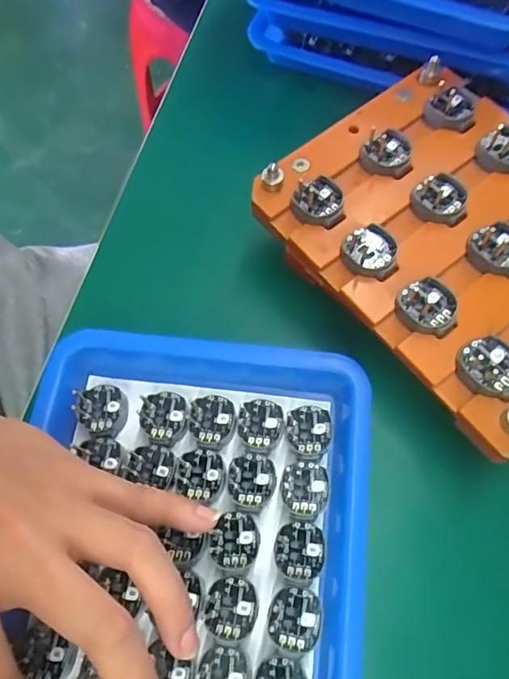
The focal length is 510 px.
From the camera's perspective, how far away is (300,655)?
227 millimetres

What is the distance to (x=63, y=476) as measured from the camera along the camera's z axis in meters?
0.220

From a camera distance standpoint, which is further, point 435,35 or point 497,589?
point 435,35

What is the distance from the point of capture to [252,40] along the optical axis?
37.3cm

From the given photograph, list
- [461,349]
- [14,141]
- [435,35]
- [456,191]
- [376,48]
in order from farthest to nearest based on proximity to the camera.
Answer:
[14,141]
[376,48]
[435,35]
[456,191]
[461,349]

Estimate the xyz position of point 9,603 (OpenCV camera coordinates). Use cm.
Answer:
(-9.1, 9.8, 18.9)

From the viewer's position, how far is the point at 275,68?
1.270 ft

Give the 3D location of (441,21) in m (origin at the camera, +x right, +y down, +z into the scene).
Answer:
(0.106, -0.181, 0.289)

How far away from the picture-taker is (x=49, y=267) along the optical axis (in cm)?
47.8

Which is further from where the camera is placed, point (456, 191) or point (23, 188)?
point (23, 188)

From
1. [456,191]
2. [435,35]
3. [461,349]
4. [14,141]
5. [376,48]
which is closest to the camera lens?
[461,349]

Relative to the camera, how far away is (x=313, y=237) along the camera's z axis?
0.864 feet

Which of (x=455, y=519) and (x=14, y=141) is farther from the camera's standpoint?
(x=14, y=141)

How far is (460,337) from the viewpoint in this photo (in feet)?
0.789

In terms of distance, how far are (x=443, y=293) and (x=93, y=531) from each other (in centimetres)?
18.7

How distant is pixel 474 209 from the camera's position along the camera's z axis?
10.42 inches

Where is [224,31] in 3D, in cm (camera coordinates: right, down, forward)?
(-2.4, -24.4, 40.4)

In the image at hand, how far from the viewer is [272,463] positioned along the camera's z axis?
0.856ft

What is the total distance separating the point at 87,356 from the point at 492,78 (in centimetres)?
30.4

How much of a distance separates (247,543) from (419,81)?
27.3 cm

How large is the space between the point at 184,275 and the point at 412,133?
0.453 metres

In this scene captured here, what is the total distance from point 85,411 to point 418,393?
183 millimetres

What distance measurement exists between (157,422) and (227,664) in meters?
0.117
